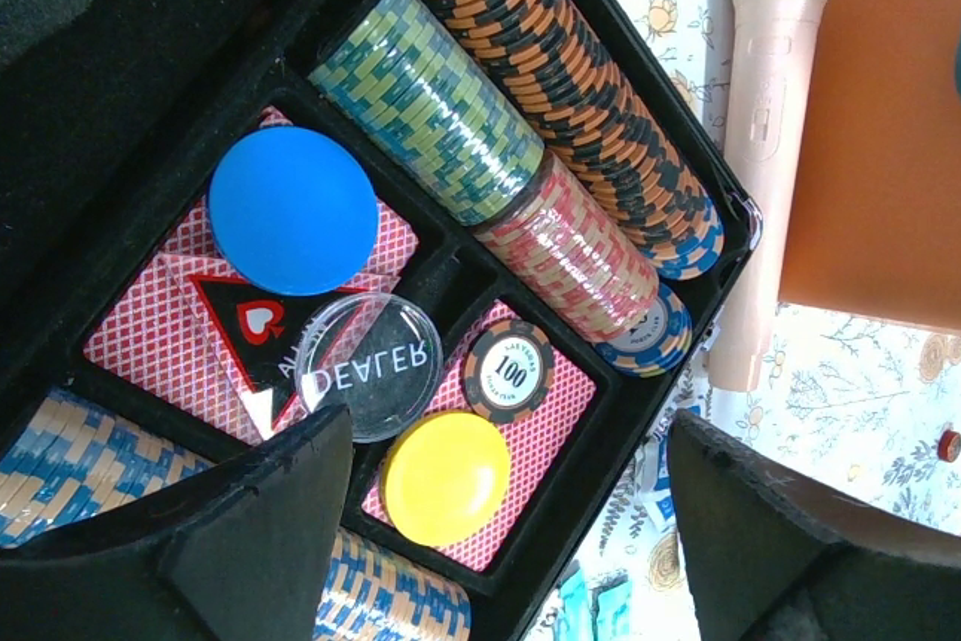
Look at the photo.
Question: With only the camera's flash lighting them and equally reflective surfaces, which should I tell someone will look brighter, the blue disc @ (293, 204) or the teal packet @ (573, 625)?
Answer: The blue disc.

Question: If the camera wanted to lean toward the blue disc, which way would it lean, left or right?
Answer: Left.

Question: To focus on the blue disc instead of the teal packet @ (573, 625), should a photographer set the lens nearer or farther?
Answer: Nearer.

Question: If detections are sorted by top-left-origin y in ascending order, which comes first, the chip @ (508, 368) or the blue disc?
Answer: The blue disc.

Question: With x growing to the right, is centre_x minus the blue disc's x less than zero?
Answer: No.

